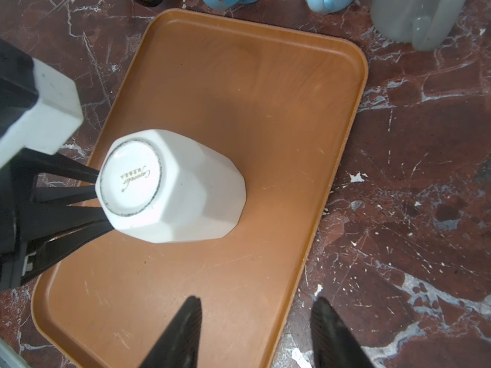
The mug @ x=171, y=188 lies roughly 82 mm from the fingertips.
